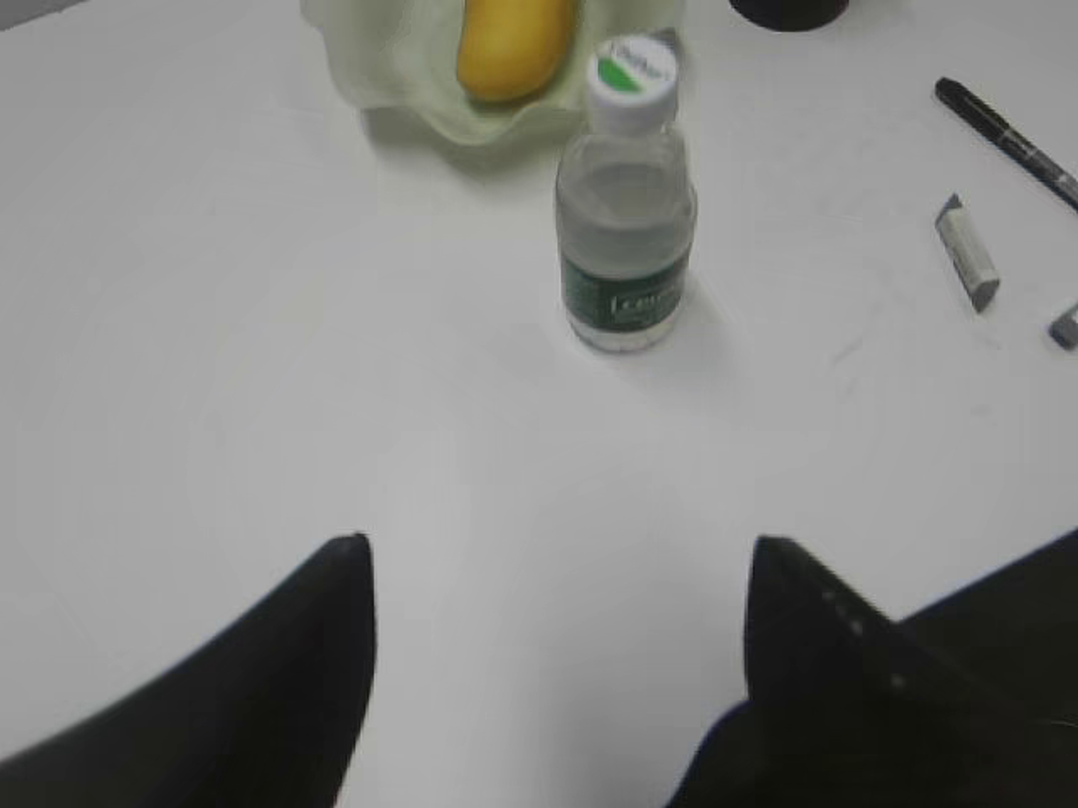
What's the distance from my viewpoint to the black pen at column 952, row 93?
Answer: Maybe 18.4 inches.
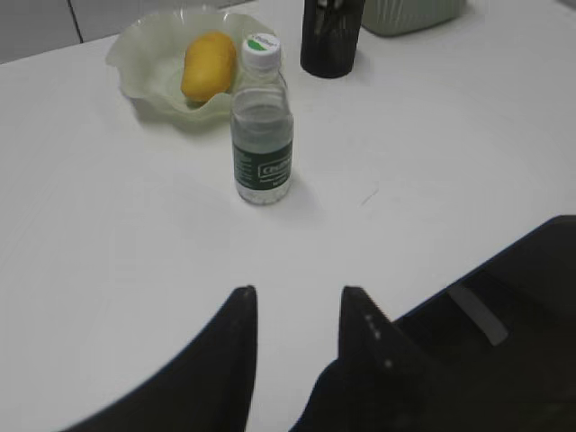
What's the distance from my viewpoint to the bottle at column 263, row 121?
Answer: Maybe 15.1 inches.
